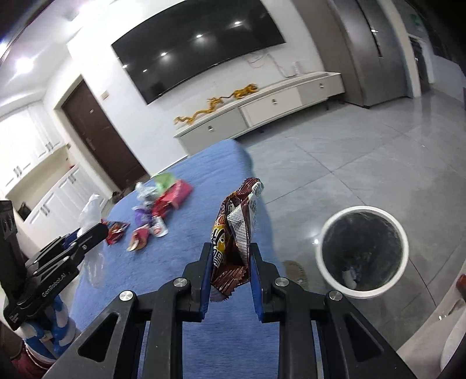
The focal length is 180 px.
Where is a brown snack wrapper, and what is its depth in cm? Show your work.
Position in the image: (233, 226)
Endpoints: (210, 236), (250, 241)
Apparent span = sqrt((250 - 210)^2 + (241 - 236)^2) = 40 px
True span ≈ 2.7 cm
Distance = focal length * true span / apparent span = 180 * 2.7 / 40 = 12.2 cm
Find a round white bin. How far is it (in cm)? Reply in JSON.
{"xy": [363, 247], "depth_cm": 44.2}
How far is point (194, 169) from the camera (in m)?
0.495
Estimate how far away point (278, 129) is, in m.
1.603
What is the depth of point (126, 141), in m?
1.684
